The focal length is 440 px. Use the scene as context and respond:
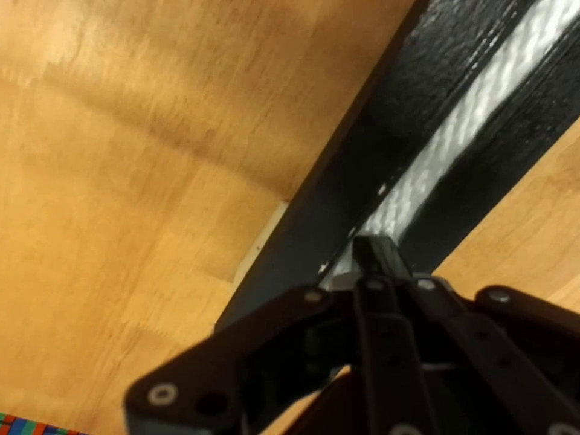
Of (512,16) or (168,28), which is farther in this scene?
(168,28)

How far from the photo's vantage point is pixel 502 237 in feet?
0.82

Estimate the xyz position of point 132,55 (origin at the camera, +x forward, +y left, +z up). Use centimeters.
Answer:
(19.1, 6.7, 6.9)

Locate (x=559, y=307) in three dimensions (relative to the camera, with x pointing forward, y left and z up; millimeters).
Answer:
(116, -71, -24)

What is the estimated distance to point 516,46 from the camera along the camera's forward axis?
13.4 centimetres

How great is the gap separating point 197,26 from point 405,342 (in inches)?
6.00

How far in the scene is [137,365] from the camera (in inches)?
12.33

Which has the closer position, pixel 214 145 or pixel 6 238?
pixel 214 145

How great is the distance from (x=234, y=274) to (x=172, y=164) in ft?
0.26

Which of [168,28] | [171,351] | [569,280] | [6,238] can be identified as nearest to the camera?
[168,28]

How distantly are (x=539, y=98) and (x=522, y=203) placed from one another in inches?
4.32

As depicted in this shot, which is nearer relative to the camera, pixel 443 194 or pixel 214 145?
pixel 443 194

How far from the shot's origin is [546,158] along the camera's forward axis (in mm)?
222

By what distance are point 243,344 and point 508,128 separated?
0.374 feet

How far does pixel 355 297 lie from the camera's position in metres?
0.12

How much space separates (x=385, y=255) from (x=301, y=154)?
0.09 metres

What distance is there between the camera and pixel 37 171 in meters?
0.22

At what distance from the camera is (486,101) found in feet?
0.47

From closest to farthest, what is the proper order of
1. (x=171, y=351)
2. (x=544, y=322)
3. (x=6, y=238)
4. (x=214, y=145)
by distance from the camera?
(x=544, y=322), (x=214, y=145), (x=6, y=238), (x=171, y=351)

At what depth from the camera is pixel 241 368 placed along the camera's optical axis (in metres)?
0.09

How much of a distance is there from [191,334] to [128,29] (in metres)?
0.19

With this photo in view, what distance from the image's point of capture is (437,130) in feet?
0.49

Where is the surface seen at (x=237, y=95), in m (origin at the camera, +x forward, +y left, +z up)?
(0.202, 0.024, 0.055)
